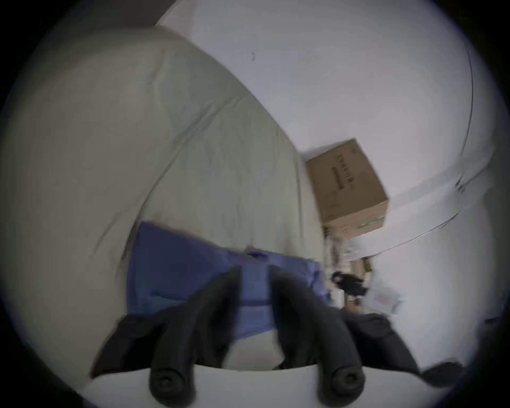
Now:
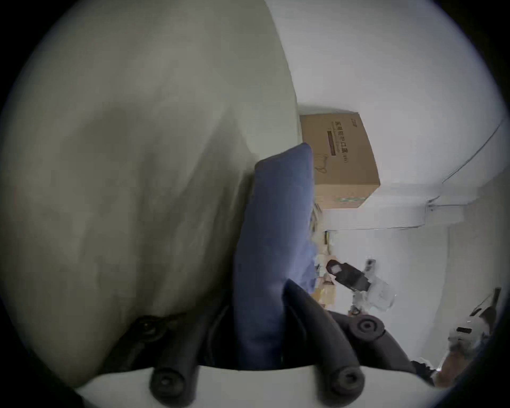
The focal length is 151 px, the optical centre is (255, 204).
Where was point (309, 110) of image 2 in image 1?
[312, 154]
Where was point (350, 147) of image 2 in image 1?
[353, 175]
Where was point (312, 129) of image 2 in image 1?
[319, 170]
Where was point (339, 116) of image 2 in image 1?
[338, 150]
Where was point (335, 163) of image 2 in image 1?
[345, 195]
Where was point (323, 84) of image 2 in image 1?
[314, 128]
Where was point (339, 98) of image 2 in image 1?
[333, 134]
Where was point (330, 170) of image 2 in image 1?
[342, 202]
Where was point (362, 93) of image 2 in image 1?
[350, 120]
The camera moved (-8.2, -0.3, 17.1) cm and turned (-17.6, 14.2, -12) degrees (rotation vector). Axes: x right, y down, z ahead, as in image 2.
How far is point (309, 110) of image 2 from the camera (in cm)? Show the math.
In image 1: (312, 154)
Lens distortion: too large to triangulate
Estimated depth ≈ 96.3 cm
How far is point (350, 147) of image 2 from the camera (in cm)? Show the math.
In image 1: (353, 175)
Lens distortion: too large to triangulate
Estimated depth ≈ 78.6 cm
